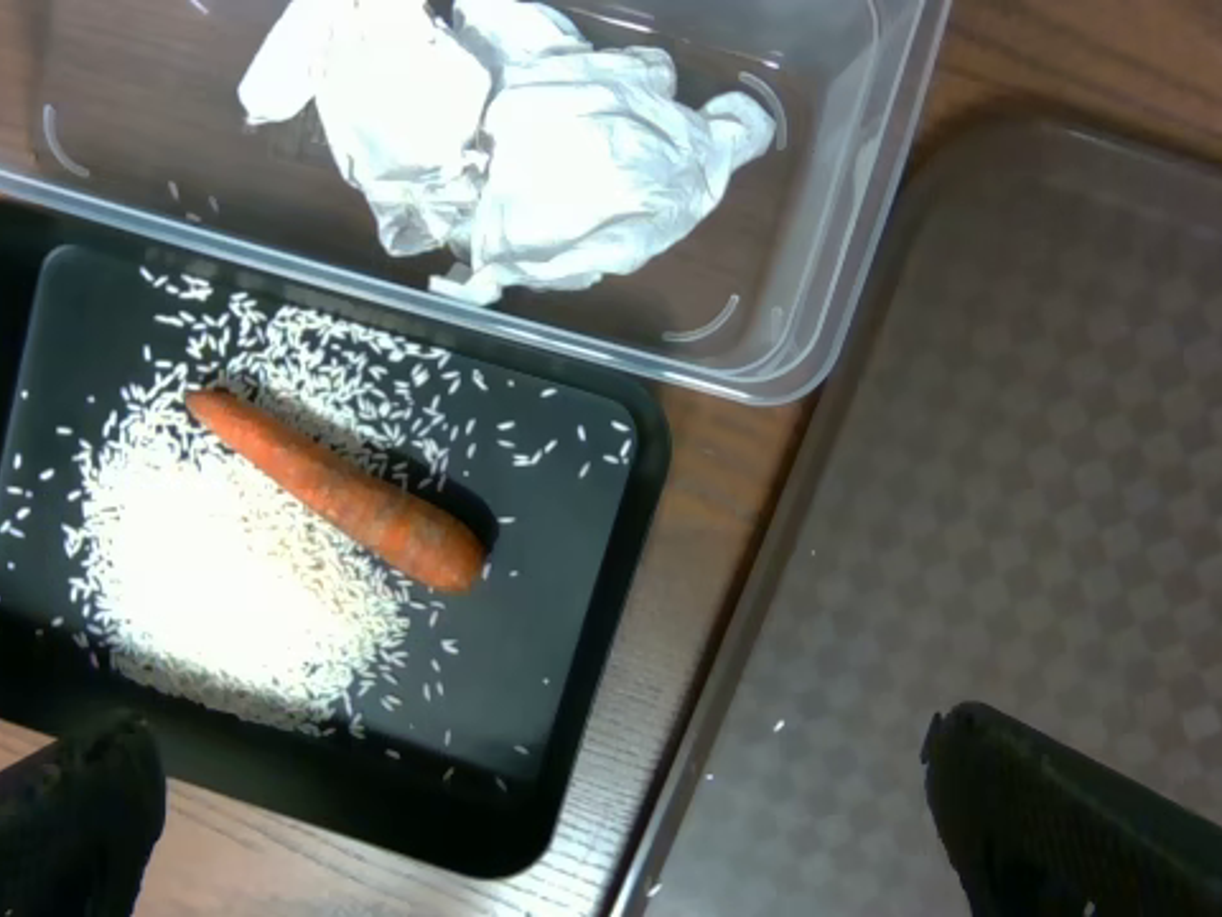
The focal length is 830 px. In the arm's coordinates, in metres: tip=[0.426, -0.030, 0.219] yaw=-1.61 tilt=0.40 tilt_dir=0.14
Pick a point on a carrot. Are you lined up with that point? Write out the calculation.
Carrot: at (393, 523)
Spot straight below the gripper: (578, 509)
Gap right in the image ≈ -0.067 m
Gap up in the image ≈ -0.003 m
Image right, in the arm's axes = (cos(yaw), sin(yaw)) = (cos(-1.61), sin(-1.61)) = (-0.039, -0.999)
Image up, in the arm's axes = (-sin(yaw), cos(yaw)) = (0.999, -0.039)
Move = gap right * image right + gap up * image up = -0.067 * (-0.039, -0.999) + (-0.003) * (0.999, -0.039) = (0.000, 0.067) m
New position = tip + move = (0.426, -0.030) + (0.000, 0.067) = (0.426, 0.037) m
Distance to move = sqrt(0.000^2 + 0.067^2) = 0.067 m
Lined up (within 0.02 m)? 0.067 >= 0.02, so no
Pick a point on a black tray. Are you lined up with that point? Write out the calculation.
Black tray: at (42, 304)
Spot straight below the gripper: (578, 509)
Gap right in the image ≈ -0.218 m
Gap up in the image ≈ 0.080 m
Image right, in the arm's axes = (cos(yaw), sin(yaw)) = (cos(-1.61), sin(-1.61)) = (-0.039, -0.999)
Image up, in the arm's axes = (-sin(yaw), cos(yaw)) = (0.999, -0.039)
Move = gap right * image right + gap up * image up = -0.218 * (-0.039, -0.999) + 0.080 * (0.999, -0.039) = (0.088, 0.215) m
New position = tip + move = (0.426, -0.030) + (0.088, 0.215) = (0.514, 0.185) m
Distance to move = sqrt(0.088^2 + 0.215^2) = 0.232 m
Lined up (within 0.02 m)? 0.232 >= 0.02, so no
